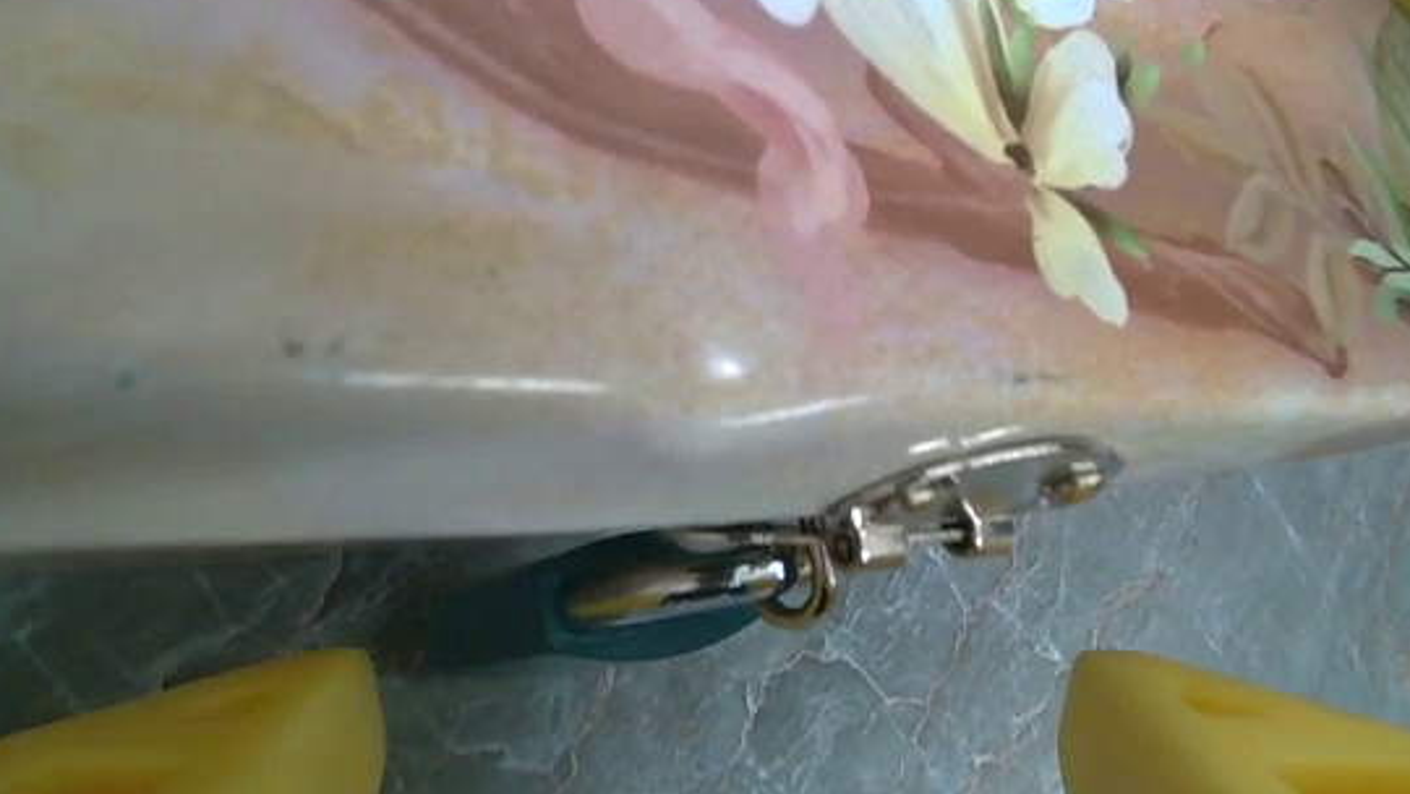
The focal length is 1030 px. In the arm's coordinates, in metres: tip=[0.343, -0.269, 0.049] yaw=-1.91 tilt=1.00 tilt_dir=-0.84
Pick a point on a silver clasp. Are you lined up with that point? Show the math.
Silver clasp: at (970, 497)
Going straight down, the gripper lands at: (540, 706)
Error right in the image: about -0.004 m
Error up in the image: about 0.011 m
Image right, in the arm's axes = (cos(yaw), sin(yaw)) = (cos(-1.91), sin(-1.91)) = (-0.333, -0.943)
Image up, in the arm's axes = (-sin(yaw), cos(yaw)) = (0.943, -0.333)
Move = error right * image right + error up * image up = -0.004 * (-0.333, -0.943) + 0.011 * (0.943, -0.333) = (0.012, 0.000) m
Target = tip + move = (0.343, -0.269) + (0.012, 0.000) = (0.355, -0.269) m
Distance to move = sqrt(0.012^2 + 0.000^2) = 0.012 m
Lined up (within 0.02 m)? 0.012 < 0.02, so yes
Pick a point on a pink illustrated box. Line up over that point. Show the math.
Pink illustrated box: at (541, 160)
Going straight down, the gripper lands at: (540, 706)
Error right in the image: about -0.041 m
Error up in the image: about 0.022 m
Image right, in the arm's axes = (cos(yaw), sin(yaw)) = (cos(-1.91), sin(-1.91)) = (-0.333, -0.943)
Image up, in the arm's axes = (-sin(yaw), cos(yaw)) = (0.943, -0.333)
Move = error right * image right + error up * image up = -0.041 * (-0.333, -0.943) + 0.022 * (0.943, -0.333) = (0.034, 0.031) m
Target = tip + move = (0.343, -0.269) + (0.034, 0.031) = (0.377, -0.238) m
Distance to move = sqrt(0.034^2 + 0.031^2) = 0.046 m
Lined up before moving (within 0.02 m)? 0.046 >= 0.02, so no
